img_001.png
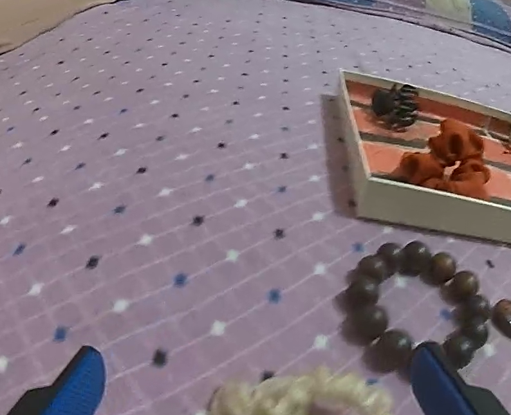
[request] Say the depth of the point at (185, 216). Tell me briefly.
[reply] Approximately 260 millimetres.
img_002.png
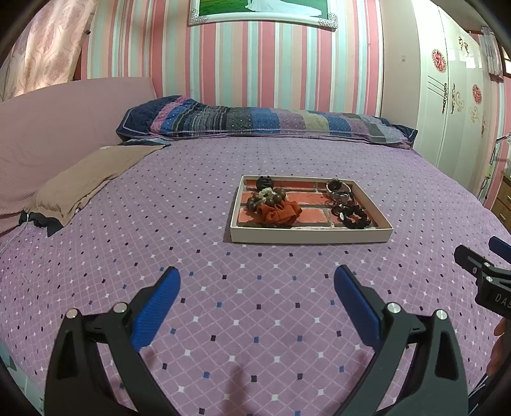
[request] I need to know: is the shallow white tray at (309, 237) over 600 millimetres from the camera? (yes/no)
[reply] no
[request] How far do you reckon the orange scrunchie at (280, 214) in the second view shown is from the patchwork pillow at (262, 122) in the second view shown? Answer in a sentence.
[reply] The distance is about 919 millimetres.
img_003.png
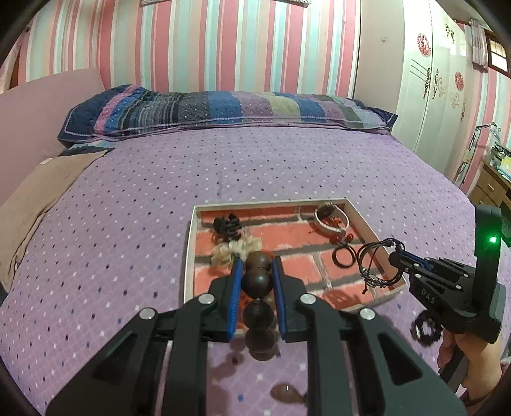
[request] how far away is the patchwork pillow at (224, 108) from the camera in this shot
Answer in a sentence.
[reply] Its depth is about 895 millimetres.
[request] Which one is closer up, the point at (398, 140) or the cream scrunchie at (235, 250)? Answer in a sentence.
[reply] It's the cream scrunchie at (235, 250).
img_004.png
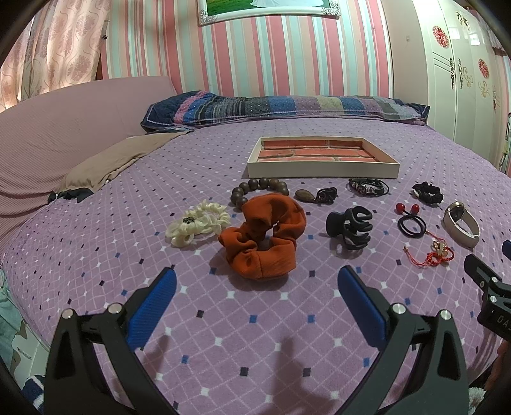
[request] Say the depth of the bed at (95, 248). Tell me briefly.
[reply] Somewhere near 238 millimetres.
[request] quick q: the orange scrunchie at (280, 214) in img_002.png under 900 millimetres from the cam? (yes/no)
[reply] yes
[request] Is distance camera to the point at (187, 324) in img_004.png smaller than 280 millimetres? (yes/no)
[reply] yes
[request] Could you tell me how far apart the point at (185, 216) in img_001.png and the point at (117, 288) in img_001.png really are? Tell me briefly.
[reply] Straight line: 72 millimetres.
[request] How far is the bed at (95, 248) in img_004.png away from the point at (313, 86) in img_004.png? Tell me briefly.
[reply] Close to 1967 millimetres.
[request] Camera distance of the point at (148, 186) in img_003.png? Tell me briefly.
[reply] 476 millimetres or so.
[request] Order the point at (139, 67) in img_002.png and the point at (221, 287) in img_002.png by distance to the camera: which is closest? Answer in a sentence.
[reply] The point at (221, 287) in img_002.png sits closer.
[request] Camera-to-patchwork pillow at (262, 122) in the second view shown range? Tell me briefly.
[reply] About 1119 millimetres from the camera.
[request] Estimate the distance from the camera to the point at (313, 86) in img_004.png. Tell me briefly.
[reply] Close to 1542 millimetres.
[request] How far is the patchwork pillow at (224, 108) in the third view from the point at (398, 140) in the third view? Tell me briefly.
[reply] Roughly 1215 millimetres in a straight line.
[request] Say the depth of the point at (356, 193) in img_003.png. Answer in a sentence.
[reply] It's about 493 millimetres away.
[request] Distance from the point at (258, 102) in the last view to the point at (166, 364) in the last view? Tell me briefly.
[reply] Just about 1369 millimetres.
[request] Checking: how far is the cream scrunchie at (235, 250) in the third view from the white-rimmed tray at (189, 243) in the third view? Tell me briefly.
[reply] Looks like 84 millimetres.
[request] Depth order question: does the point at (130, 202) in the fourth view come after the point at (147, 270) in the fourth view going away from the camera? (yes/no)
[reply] yes
